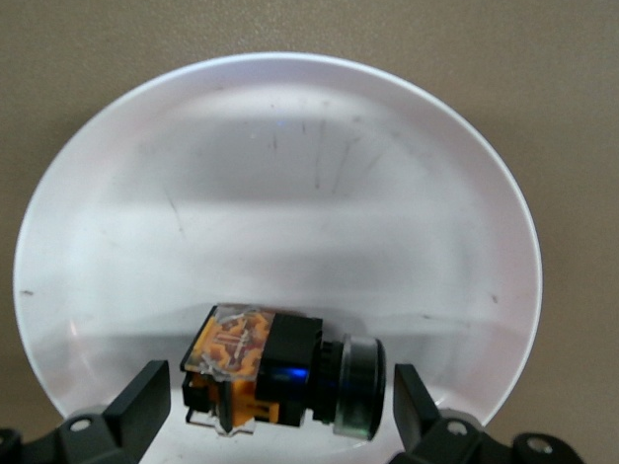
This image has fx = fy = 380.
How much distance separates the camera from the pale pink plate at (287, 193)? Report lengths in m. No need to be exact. 0.14 m
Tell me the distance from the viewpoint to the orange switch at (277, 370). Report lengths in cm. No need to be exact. 12 cm
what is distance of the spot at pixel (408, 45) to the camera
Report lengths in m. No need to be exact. 0.12 m
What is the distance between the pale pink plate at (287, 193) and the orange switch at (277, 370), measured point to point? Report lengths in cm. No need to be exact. 6 cm
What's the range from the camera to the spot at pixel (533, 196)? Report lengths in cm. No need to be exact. 14 cm
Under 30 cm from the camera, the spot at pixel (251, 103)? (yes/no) Yes
